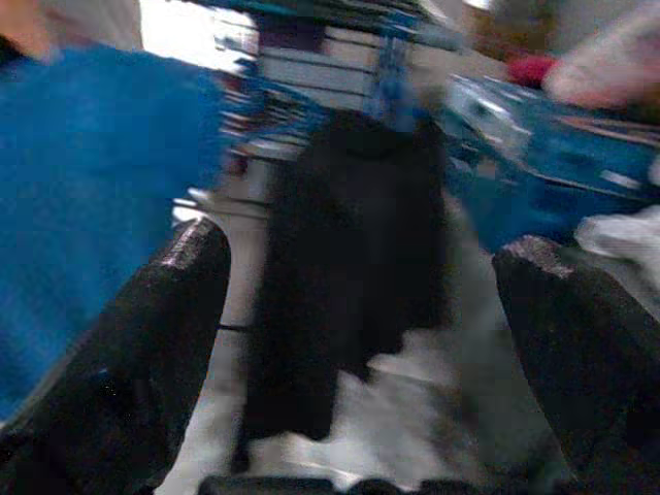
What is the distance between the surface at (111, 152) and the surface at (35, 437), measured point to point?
558 mm
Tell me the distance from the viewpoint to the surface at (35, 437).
56 mm
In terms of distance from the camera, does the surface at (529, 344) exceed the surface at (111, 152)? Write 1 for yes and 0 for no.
0
